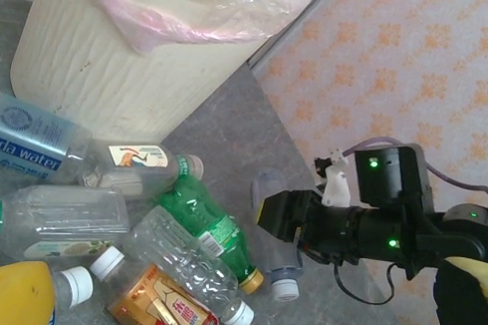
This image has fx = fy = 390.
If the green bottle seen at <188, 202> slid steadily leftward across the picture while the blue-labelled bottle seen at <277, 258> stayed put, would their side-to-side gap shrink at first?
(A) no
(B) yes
A
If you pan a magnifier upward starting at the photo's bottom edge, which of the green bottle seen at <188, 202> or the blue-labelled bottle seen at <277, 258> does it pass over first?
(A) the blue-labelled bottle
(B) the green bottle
A
